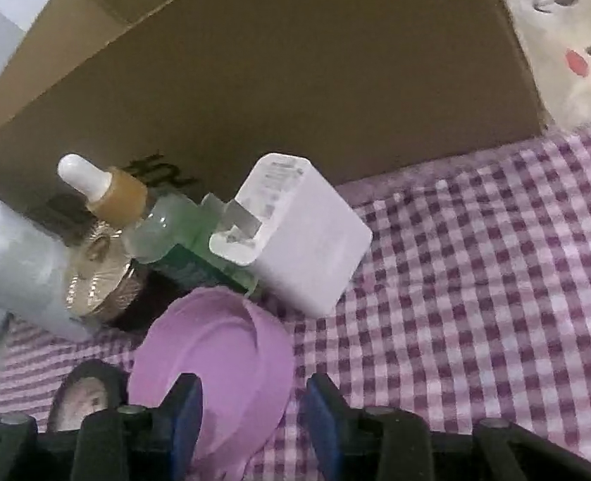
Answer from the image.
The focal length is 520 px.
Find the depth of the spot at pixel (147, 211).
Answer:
19.4 centimeters
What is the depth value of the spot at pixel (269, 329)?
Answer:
19.2 centimeters
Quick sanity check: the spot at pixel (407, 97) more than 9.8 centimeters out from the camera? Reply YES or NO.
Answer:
YES
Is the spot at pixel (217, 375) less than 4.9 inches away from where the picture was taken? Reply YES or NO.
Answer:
NO
